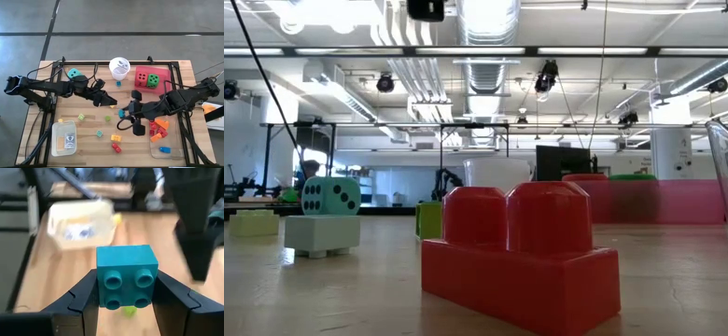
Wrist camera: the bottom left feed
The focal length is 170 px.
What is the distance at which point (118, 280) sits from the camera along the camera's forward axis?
8.9 cm

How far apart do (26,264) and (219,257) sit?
0.60 meters

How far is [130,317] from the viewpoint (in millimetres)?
425

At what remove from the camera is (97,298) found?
0.09m

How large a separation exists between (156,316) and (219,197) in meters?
0.15

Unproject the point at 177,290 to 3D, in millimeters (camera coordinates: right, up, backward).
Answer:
(29, -17, -74)

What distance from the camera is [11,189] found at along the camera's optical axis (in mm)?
2096

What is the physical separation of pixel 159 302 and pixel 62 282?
422mm

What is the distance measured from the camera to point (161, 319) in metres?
0.09

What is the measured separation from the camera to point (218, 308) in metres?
0.06

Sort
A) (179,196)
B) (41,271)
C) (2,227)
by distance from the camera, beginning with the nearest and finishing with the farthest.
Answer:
(179,196) → (41,271) → (2,227)

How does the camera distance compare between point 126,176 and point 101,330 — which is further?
point 126,176

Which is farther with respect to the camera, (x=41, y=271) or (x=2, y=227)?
(x=2, y=227)

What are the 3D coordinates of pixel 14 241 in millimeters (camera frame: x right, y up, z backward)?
(-967, 102, -1656)

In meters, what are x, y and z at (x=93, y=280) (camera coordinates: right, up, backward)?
(-0.010, -0.015, -0.086)

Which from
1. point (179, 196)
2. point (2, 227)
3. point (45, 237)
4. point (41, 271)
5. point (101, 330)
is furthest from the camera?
point (2, 227)

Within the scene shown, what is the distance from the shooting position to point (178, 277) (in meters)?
0.50

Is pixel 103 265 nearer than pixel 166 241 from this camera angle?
Yes

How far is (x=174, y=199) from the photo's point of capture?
108 millimetres

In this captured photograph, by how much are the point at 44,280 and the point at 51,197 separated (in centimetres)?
33.6

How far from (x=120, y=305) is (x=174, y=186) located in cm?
8.2

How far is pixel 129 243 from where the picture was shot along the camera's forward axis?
56.3 cm
